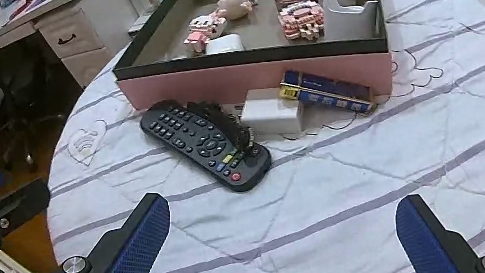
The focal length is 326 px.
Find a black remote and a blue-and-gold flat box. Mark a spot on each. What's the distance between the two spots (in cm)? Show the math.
Black remote: at (208, 144), depth ~ 27.6 cm
Blue-and-gold flat box: at (326, 91), depth ~ 26.9 cm
Difference across the image ~ 11.1 cm
Depth difference = 27.6 - 26.9 = 0.7 cm
Total distance = sqrt(difference across the image**2 + depth difference**2) = sqrt(11.1**2 + 0.7**2) = 11.1 cm
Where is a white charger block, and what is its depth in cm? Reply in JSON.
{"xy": [271, 112], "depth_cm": 27.6}
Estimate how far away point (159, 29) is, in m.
0.40
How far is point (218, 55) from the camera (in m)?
0.28
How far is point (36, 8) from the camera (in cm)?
94.4
